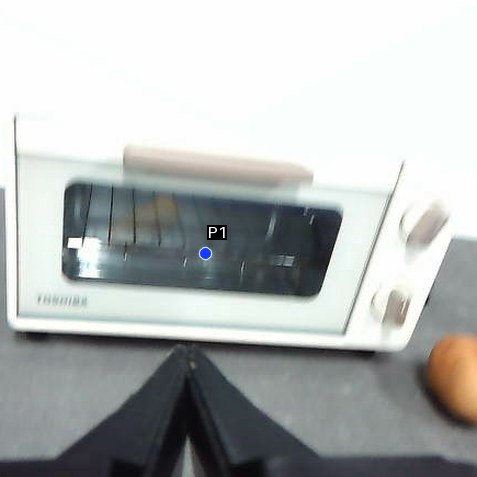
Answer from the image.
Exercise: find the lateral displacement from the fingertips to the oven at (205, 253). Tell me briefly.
0.015 meters to the right, approximately.
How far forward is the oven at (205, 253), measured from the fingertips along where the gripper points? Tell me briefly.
About 0.282 meters, forward only.
